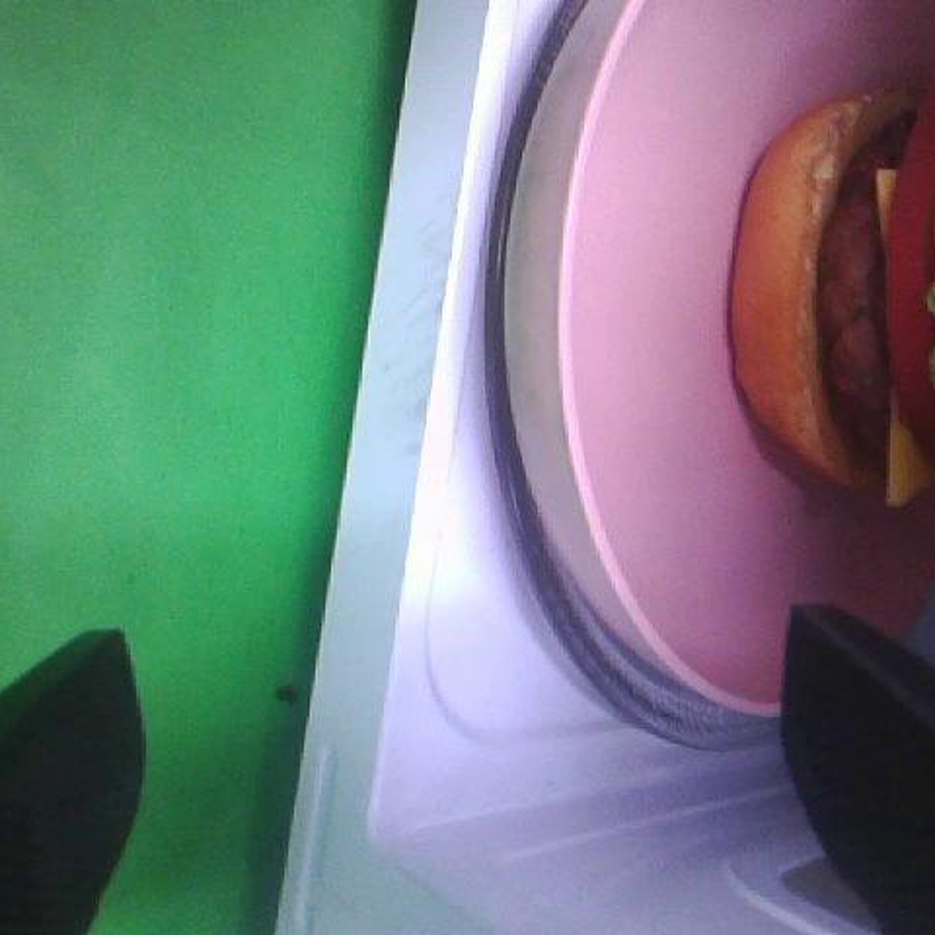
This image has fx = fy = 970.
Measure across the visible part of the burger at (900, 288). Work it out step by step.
True size ~ 10.5 cm
Edges: (900, 90), (900, 503)
Size in the image = 503 - 90 = 413 px
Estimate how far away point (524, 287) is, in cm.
18.8
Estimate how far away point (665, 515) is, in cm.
24.4
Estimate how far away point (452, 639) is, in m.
0.214
